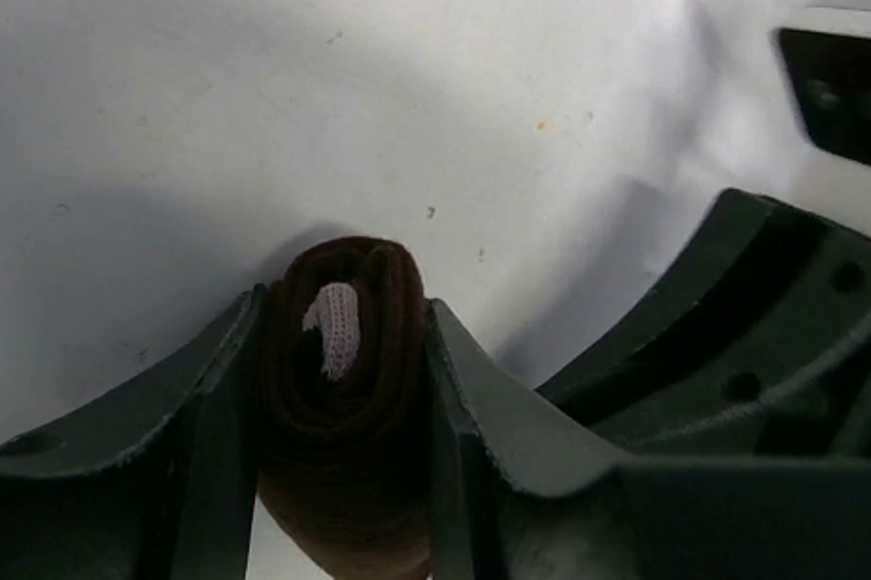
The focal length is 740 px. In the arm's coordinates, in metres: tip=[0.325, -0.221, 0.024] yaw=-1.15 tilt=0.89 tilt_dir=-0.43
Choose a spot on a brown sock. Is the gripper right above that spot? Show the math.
Brown sock: pixel (350, 427)
Where the gripper would land: (345, 311)
Offset right in the picture ≈ -0.016 m
Offset up in the picture ≈ -0.011 m
Picture right, in the arm's axes = (cos(yaw), sin(yaw)) = (cos(-1.15), sin(-1.15)) = (0.408, -0.913)
Picture up, in the arm's axes = (-sin(yaw), cos(yaw)) = (0.913, 0.408)
Move = offset right · picture right + offset up · picture up = -0.016 · (0.408, -0.913) + (-0.011) · (0.913, 0.408) = (-0.017, 0.010) m
Goal = tip + move = (0.325, -0.221) + (-0.017, 0.010) = (0.308, -0.211) m
Distance to move = √((-0.017)² + 0.010²) = 0.01972 m
Lined up (within 0.02 m)? 0.01972 < 0.02, so yes
